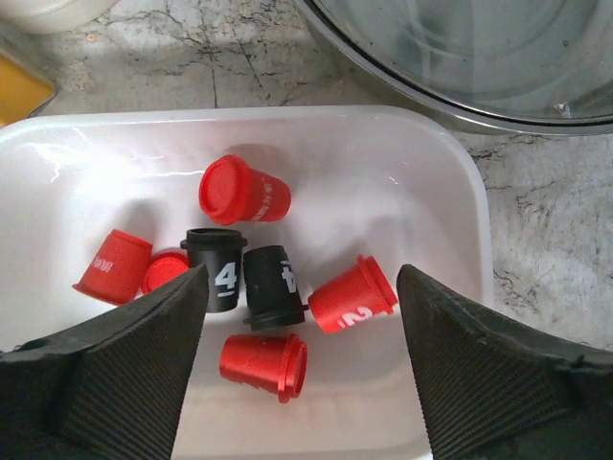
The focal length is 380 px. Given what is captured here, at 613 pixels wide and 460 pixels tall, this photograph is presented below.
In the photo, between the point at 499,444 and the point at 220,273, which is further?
the point at 220,273

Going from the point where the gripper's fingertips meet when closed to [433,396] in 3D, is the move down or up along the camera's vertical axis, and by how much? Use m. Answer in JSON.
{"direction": "down", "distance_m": 0.030}

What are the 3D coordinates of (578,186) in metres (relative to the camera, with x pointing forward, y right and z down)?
(0.233, 0.169, -0.029)

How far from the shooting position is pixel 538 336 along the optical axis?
0.264ft

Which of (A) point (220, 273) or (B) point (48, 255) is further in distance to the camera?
(B) point (48, 255)

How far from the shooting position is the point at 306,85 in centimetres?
23.5

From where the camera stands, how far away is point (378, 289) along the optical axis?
0.622 ft

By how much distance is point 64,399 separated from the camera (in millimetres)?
63

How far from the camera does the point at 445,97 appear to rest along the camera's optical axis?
0.502ft

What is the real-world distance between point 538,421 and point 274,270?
15.2 centimetres

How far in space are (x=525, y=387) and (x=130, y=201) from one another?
0.734ft

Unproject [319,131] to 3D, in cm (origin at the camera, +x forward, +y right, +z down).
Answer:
(18.6, 0.5, -5.0)

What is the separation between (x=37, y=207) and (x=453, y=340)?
223 millimetres

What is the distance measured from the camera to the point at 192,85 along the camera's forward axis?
0.235 meters

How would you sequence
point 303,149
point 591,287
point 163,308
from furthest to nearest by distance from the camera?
point 591,287, point 303,149, point 163,308

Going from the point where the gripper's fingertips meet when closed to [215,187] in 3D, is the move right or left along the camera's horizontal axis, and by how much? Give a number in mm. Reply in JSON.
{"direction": "left", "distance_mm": 39}

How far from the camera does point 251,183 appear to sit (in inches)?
7.03

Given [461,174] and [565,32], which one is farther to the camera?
[565,32]

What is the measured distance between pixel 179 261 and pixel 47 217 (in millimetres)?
80

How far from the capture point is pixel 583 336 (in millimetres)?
230

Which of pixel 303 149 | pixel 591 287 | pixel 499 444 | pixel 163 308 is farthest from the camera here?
pixel 591 287

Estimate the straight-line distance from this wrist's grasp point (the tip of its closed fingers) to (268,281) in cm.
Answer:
5.4

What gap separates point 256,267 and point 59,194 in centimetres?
12.6

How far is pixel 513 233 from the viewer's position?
0.232 metres

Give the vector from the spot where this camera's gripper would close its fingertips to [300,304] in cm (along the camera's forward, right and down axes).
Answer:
(5.5, 0.1, 2.1)

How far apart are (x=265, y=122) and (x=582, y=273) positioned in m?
0.213

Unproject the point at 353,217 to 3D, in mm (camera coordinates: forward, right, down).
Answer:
(228, 27, -9)
